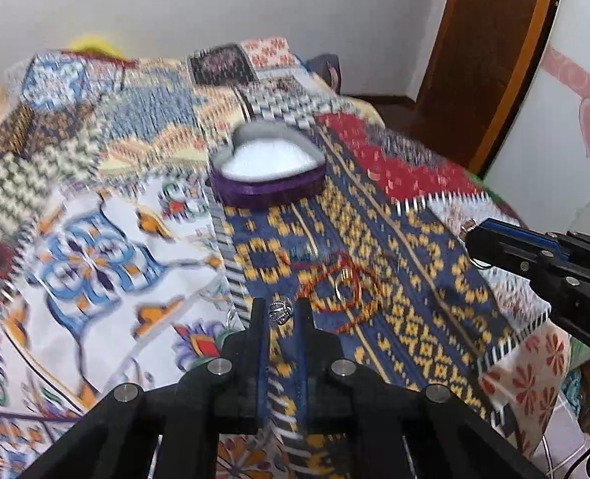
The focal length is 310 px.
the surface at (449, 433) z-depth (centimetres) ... 5.3
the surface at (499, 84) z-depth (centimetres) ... 130.3
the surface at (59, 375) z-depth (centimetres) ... 10.9
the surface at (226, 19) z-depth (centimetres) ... 111.7
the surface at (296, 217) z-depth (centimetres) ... 25.3
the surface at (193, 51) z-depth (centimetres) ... 117.2
